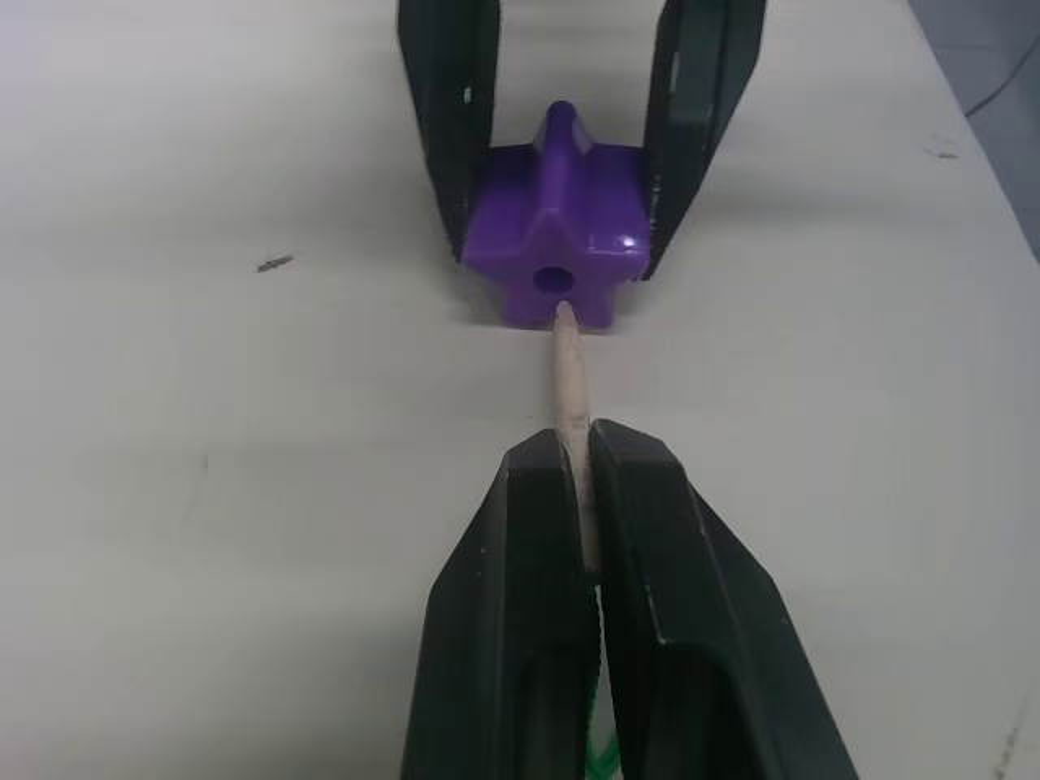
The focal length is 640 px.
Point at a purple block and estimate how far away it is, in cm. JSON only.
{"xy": [558, 226], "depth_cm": 10.4}
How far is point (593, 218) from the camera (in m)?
0.110
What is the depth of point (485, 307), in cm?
12.9
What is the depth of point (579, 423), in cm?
10.1
